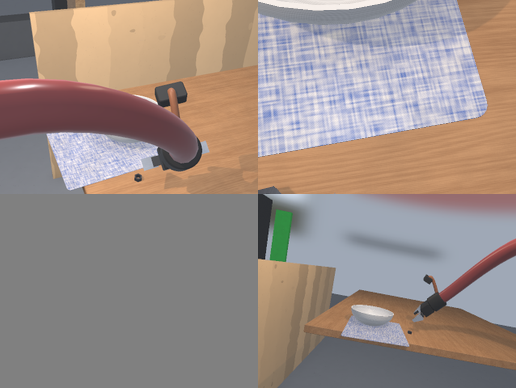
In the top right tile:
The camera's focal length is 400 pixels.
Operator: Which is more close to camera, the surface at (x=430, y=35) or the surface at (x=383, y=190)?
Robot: surface at (x=383, y=190)
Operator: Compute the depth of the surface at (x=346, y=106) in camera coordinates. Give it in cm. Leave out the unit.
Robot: 23.4
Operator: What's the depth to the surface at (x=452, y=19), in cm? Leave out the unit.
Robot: 26.0
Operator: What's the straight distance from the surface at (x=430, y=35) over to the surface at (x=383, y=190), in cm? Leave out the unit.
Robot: 10.2
